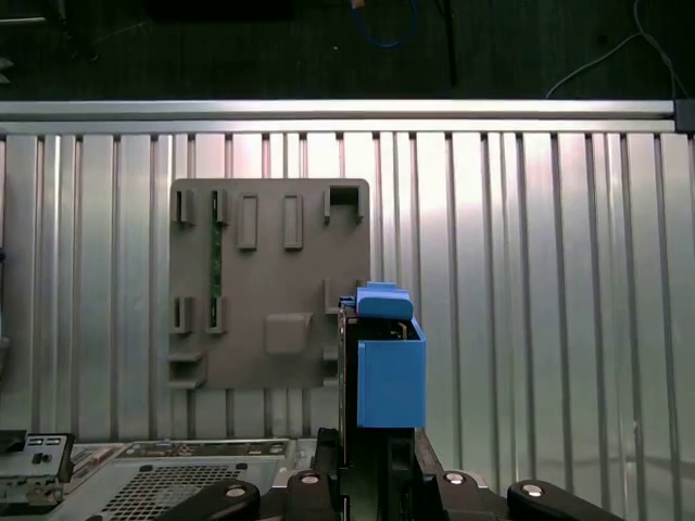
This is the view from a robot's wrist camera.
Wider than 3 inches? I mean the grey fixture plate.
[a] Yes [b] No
[a]
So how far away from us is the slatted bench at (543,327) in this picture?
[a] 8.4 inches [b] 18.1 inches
[b]
